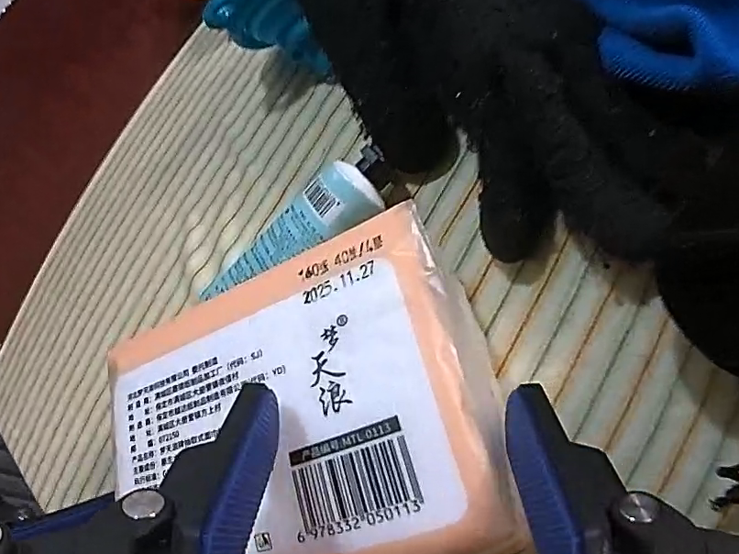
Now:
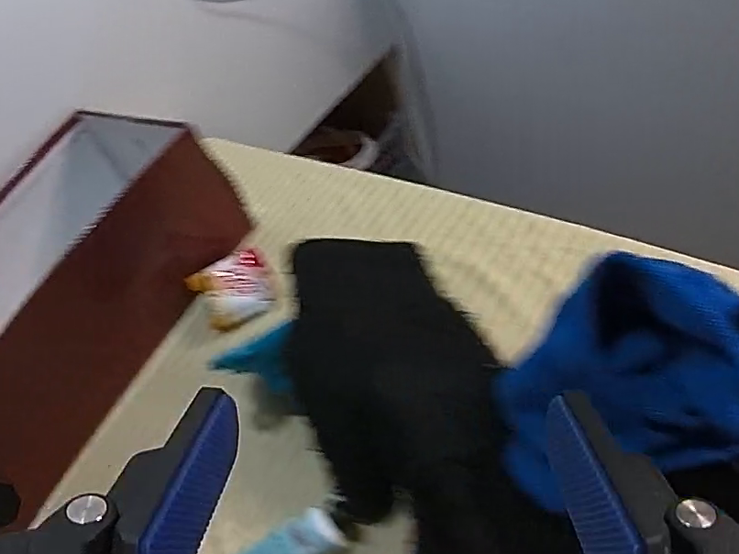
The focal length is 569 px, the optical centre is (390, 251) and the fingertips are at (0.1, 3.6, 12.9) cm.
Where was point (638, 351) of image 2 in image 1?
out of view
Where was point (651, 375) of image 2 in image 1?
out of view
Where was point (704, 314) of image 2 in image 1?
out of view
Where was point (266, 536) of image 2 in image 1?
[277, 213]
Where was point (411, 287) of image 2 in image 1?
out of view
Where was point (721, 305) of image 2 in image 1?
out of view
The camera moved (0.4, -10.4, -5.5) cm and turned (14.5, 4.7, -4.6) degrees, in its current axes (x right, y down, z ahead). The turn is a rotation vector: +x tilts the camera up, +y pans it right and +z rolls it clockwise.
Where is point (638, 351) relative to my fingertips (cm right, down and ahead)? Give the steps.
Same point in image 1: out of view, so can't triangulate
Depth by eye ≈ 21.5 cm
Right of the camera ≈ 10.1 cm
Down from the camera ≈ 4.1 cm
Offset = (right, down, depth) − fingertips = (10.1, 4.1, 21.5) − (0.1, 3.6, 12.9) = (10.0, 0.5, 8.6) cm
Between the fingers? no
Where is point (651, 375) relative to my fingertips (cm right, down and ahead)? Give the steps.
Same point in image 1: out of view, so can't triangulate
Depth by eye ≈ 21.1 cm
Right of the camera ≈ 10.6 cm
Down from the camera ≈ 5.1 cm
Offset = (right, down, depth) − fingertips = (10.6, 5.1, 21.1) − (0.1, 3.6, 12.9) = (10.5, 1.5, 8.2) cm
Between the fingers? no
